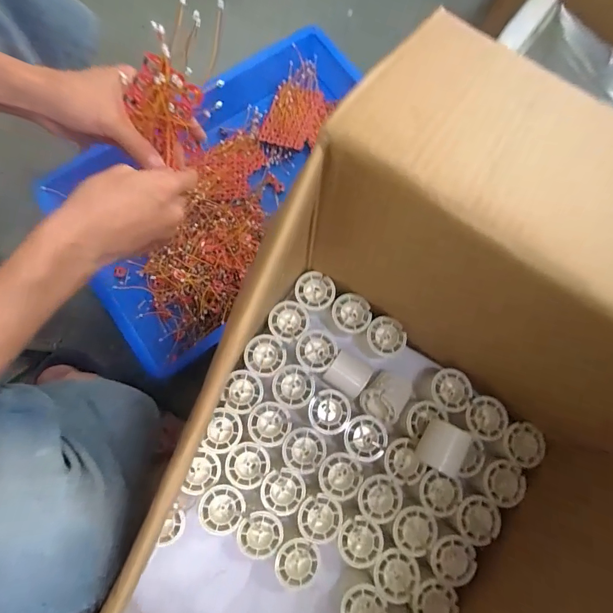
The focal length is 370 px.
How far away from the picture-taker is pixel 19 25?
17.00 inches

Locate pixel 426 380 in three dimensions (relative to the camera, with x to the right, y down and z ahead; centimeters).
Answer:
(17.4, 10.8, 53.9)

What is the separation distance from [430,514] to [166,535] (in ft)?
1.052

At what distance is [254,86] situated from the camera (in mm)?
758

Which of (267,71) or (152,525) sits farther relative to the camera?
(267,71)

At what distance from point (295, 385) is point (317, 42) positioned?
0.675m

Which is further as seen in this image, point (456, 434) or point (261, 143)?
point (261, 143)

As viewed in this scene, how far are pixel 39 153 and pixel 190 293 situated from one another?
0.439m

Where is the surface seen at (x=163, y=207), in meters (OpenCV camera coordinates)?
(-0.122, -0.084, 0.316)

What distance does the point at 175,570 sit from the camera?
0.469 m

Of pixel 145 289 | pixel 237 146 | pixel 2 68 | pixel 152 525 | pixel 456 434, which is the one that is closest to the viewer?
pixel 152 525

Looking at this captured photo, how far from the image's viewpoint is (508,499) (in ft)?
1.529

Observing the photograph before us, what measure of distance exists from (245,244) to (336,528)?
1.499 ft

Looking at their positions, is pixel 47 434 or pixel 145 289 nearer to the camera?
pixel 47 434

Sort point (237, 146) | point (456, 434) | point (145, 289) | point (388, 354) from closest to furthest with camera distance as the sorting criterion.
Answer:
point (456, 434), point (388, 354), point (145, 289), point (237, 146)

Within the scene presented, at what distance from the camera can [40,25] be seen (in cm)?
45.2

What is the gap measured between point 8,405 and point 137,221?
0.171m

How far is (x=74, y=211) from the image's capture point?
284 millimetres

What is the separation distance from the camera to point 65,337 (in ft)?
2.220

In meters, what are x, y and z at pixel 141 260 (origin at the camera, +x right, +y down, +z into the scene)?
(-0.294, -0.082, 0.664)

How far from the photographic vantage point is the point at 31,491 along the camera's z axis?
0.218 metres

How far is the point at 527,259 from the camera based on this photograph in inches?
9.22

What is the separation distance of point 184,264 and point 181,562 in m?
0.438
